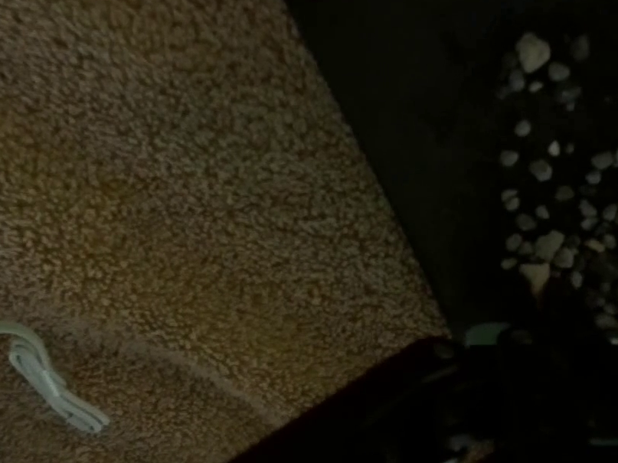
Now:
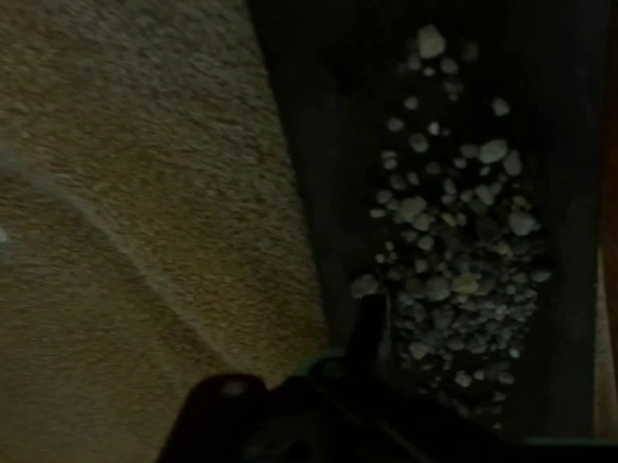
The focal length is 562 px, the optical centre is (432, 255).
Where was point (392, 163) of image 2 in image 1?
[515, 202]
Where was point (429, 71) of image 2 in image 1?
[536, 86]
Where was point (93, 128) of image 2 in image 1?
[173, 271]
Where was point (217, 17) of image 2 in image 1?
[279, 107]
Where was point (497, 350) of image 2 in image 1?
out of view
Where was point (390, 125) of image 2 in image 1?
[504, 160]
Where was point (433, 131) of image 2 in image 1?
[554, 152]
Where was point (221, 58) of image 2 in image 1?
[294, 150]
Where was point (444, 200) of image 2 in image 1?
[585, 225]
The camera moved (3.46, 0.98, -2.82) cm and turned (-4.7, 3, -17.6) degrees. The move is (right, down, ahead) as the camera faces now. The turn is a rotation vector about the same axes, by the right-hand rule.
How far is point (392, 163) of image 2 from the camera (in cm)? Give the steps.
Match in image 1: (515, 202)
Lens distortion: small
Corrected for the turn = (515, 202) rotated by (4.7, -3, 17.6) degrees = (505, 180)
Shift in x = 505 - 392 = 113 px
Pixels from centre = 505 - 432 = 73 px
Depth = (focal length * move right - pixels from centre * move ahead) / shift = (562 * 3.46 - 73 * (-2.82)) / 113 = (1944.52 - (-205.86)) / 113 = 2150.38 / 113 = 19.0 cm
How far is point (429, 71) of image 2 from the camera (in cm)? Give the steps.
Match in image 1: (536, 86)
Lens distortion: small
Corrected for the turn = (536, 86) rotated by (4.7, -3, 17.6) degrees = (562, 73)
Shift in x = 562 - 429 = 133 px
Pixels from centre = 562 - 432 = 130 px
Depth = (focal length * move right - pixels from centre * move ahead) / shift = (562 * 3.46 - 130 * (-2.82)) / 133 = (1944.52 - (-366.6)) / 133 = 2311.12 / 133 = 17.4 cm
